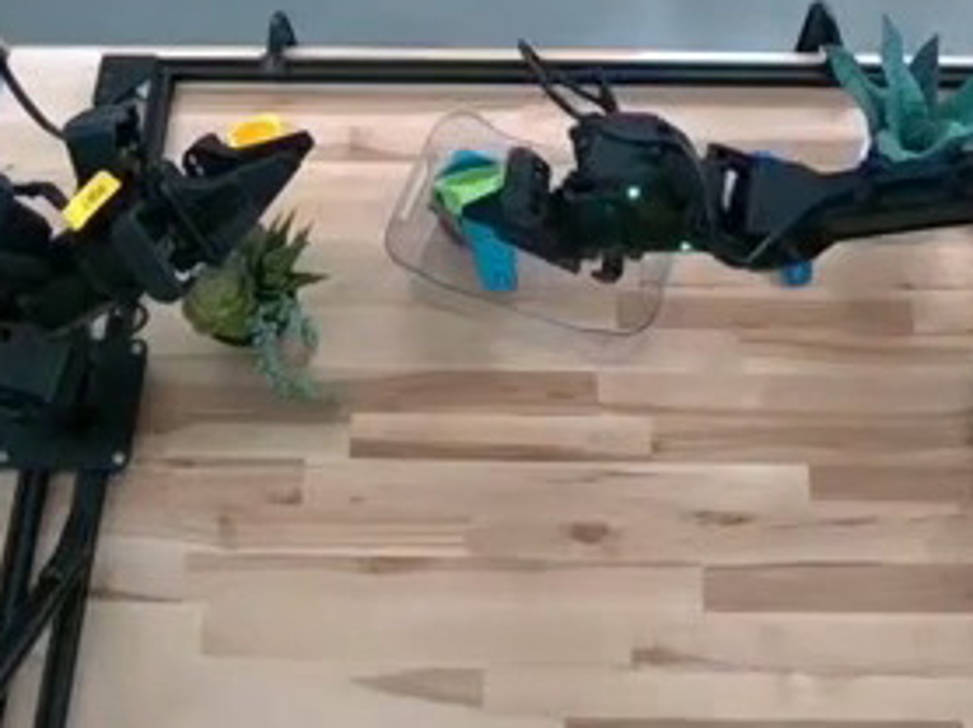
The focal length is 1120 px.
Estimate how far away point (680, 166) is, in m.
0.786
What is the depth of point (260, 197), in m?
0.667
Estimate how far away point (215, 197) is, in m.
0.664
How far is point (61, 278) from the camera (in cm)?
69.0
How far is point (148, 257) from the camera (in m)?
0.616
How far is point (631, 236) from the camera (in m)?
0.868
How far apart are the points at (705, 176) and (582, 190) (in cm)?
11.4
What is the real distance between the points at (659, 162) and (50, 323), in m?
0.415
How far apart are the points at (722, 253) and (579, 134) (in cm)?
15.9
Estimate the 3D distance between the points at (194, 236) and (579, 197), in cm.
33.6
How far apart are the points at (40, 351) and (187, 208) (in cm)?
34.0
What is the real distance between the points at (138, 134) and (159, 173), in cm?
2.7
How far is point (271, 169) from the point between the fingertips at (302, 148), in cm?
3.3
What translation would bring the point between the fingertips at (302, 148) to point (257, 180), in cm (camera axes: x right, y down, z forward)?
-2.1, 2.1, -2.7
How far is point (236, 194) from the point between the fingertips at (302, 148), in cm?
5.2
